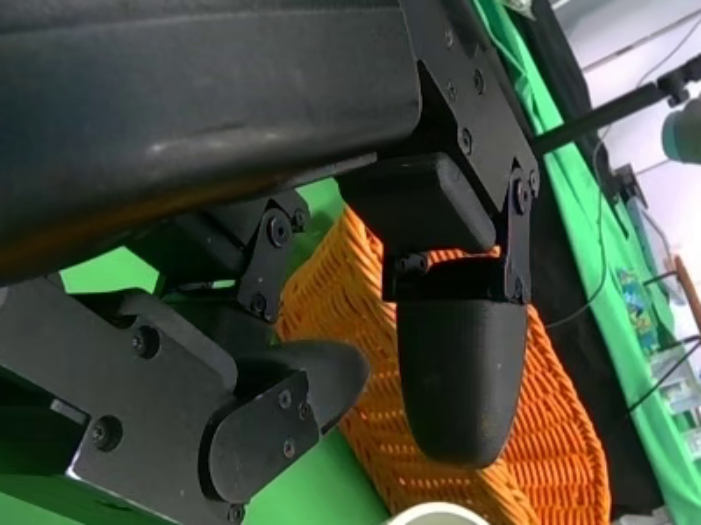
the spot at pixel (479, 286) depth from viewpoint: 0.16 meters
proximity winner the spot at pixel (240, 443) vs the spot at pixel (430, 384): The spot at pixel (240, 443)
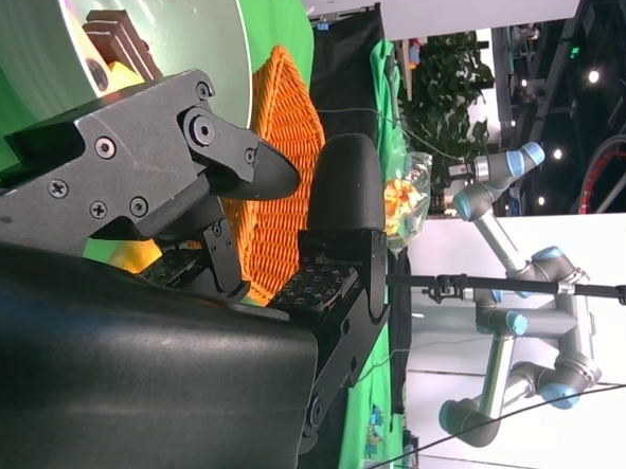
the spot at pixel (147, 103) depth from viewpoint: 0.10 meters
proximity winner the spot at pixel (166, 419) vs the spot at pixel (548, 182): The spot at pixel (166, 419)
